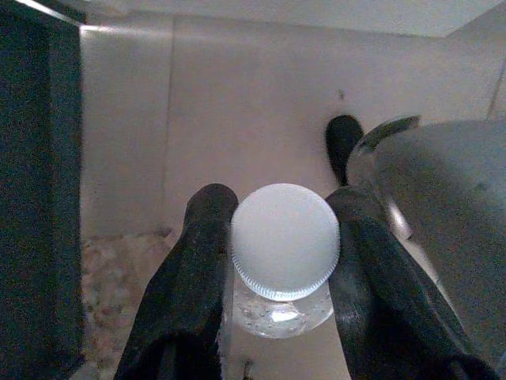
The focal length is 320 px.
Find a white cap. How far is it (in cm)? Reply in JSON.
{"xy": [285, 227], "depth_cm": 8.2}
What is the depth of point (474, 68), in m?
0.557
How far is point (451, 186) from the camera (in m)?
0.140
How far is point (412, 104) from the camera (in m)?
0.575
